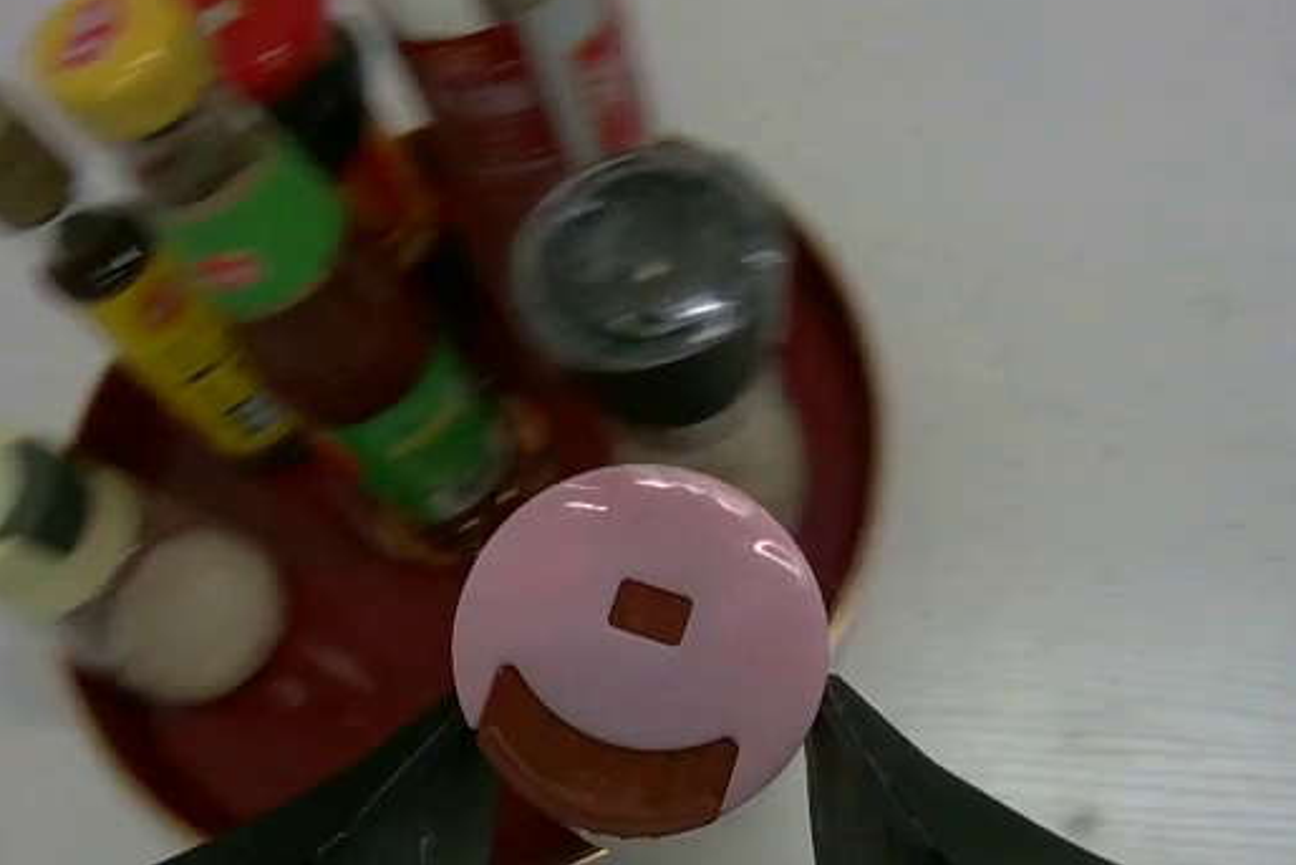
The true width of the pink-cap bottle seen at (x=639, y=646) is 0.048 meters.
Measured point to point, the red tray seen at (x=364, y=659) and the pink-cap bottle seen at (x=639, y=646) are 0.241 meters apart.
